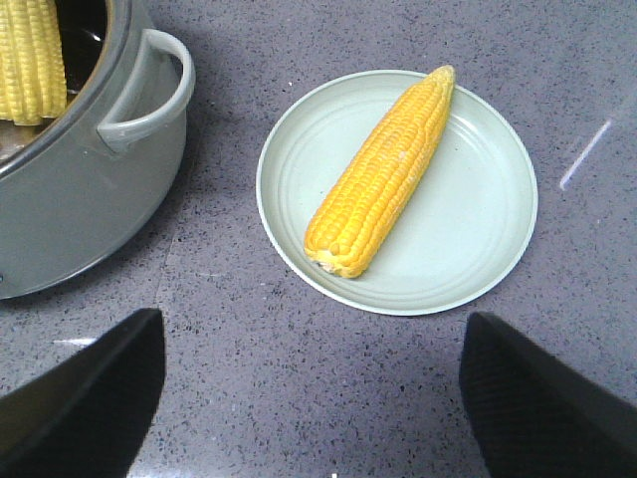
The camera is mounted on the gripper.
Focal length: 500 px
Q: What are the components, in millimetres, of the vector that starts at the fingertips and ends at the corn cob? Use camera axes x right, y down, z forward.
A: (17, -24, 186)
